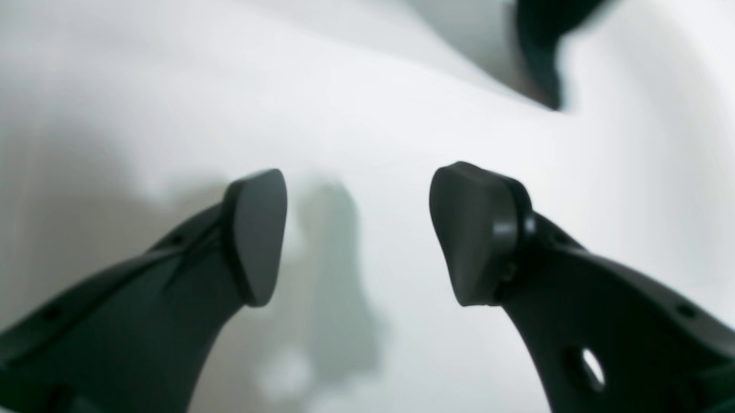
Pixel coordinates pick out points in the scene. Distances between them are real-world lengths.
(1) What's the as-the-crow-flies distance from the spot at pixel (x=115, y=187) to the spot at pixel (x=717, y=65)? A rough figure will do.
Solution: The 3D distance between the spot at pixel (x=115, y=187) and the spot at pixel (x=717, y=65) comes to 52 cm.
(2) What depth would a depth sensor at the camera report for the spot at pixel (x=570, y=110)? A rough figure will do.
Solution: The camera sees the spot at pixel (x=570, y=110) at a depth of 25 cm.
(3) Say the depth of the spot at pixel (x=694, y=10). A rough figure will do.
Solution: In this image, the depth of the spot at pixel (x=694, y=10) is roughly 35 cm.
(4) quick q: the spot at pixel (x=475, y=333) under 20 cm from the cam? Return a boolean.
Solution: True
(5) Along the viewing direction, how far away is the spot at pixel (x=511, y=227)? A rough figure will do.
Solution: Measured from the camera, the spot at pixel (x=511, y=227) is 7 cm away.
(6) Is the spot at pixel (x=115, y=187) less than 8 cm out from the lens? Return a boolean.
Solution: False
